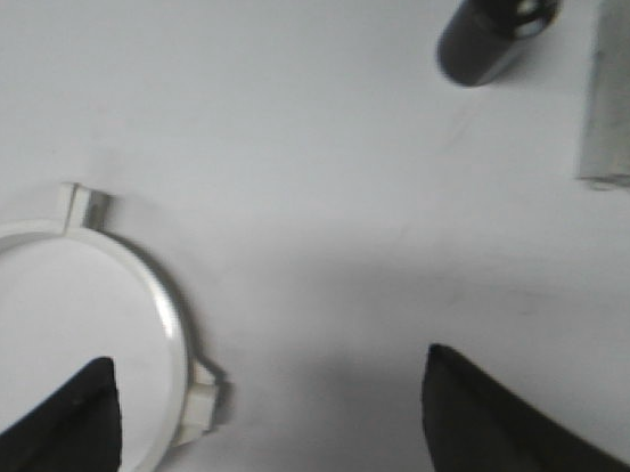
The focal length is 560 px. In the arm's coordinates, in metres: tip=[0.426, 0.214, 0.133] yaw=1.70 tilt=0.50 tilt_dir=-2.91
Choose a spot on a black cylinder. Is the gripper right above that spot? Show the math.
Black cylinder: at (495, 26)
Spot straight below the gripper: (294, 358)
Offset right in the picture ≈ 0.070 m
Offset up in the picture ≈ 0.111 m
Picture right, in the arm's axes = (cos(yaw), sin(yaw)) = (cos(1.70), sin(1.70)) = (-0.129, 0.992)
Picture up, in the arm's axes = (-sin(yaw), cos(yaw)) = (-0.992, -0.129)
Move = offset right · picture right + offset up · picture up = 0.070 · (-0.129, 0.992) + 0.111 · (-0.992, -0.129) = (-0.119, 0.055) m
New position = tip + move = (0.426, 0.214) + (-0.119, 0.055) = (0.307, 0.269) m
Distance to move = √((-0.119)² + 0.055²) = 0.131 m
Lined up (within 0.02 m)? 0.131 ≥ 0.02, so no
